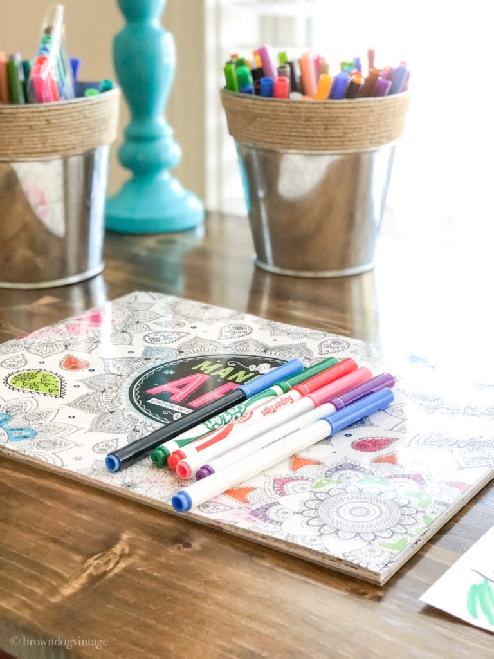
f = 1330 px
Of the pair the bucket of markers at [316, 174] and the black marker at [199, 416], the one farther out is the bucket of markers.
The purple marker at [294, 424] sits 66.2cm from the camera.
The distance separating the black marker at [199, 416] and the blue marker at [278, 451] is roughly 5.2cm.
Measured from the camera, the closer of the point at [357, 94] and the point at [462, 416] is the point at [462, 416].
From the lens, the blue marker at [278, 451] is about 64.3cm away.
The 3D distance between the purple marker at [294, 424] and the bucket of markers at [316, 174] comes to 28.9cm.
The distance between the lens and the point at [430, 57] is 117.0cm.
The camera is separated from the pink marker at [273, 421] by 66.4cm.
